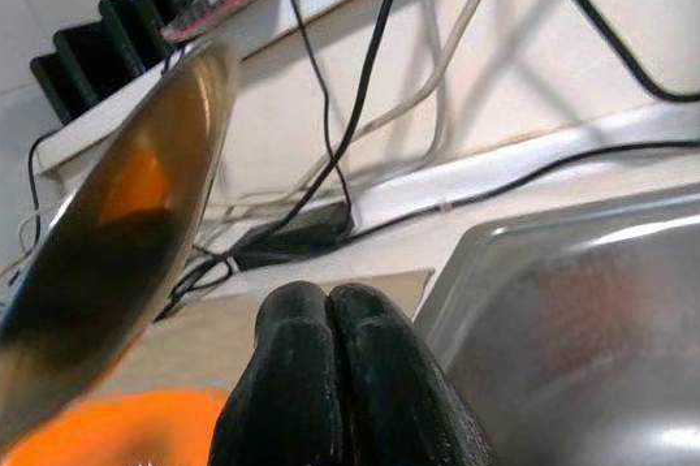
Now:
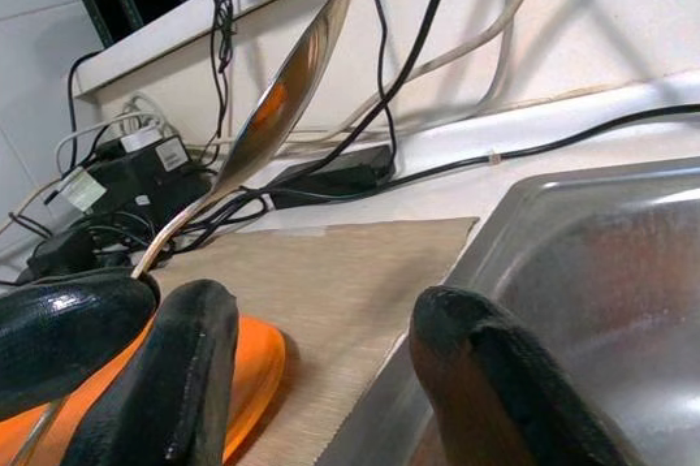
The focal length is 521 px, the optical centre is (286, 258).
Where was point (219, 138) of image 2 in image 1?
hidden
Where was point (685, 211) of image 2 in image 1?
[627, 249]
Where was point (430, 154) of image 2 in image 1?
[384, 207]
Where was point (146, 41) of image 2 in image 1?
[102, 116]
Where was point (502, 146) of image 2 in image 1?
[452, 194]
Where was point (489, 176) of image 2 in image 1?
[442, 225]
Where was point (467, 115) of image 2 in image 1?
[416, 167]
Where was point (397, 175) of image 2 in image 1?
[355, 230]
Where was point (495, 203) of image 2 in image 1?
[448, 253]
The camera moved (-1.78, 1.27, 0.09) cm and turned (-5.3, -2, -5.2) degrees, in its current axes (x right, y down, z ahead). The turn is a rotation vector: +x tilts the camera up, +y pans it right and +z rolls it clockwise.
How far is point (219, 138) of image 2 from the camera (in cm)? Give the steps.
Same point in image 1: hidden, so can't triangulate
Depth by eye ≈ 68.5 cm
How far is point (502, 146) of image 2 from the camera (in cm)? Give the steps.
Same point in image 1: (452, 194)
Lens distortion: small
With the camera's turn undone = (452, 194) rotated by (5.3, 2, 5.2) degrees = (482, 160)
Parallax in x = 482 − 502 = -20 px
Pixels from centre = 482 − 286 = 196 px
Depth = (focal length × move right − pixels from centre × move ahead) / parallax = (521 × (-1.78) − 196 × 0.09) / (-20) = (-927.38 − 17.64) / (-20) = -945.02 / (-20) = 47.3 cm
